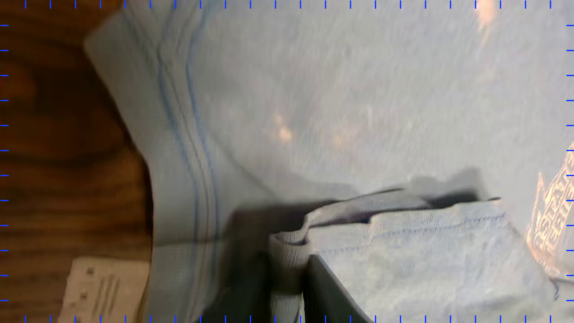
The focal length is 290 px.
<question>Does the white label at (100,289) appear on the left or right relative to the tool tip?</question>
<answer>Left, no doubt.</answer>
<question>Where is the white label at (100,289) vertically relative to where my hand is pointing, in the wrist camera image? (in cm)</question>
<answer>0.9 cm down in the tool frame.</answer>
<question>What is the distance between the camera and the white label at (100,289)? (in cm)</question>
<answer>It's about 9.7 cm away.</answer>
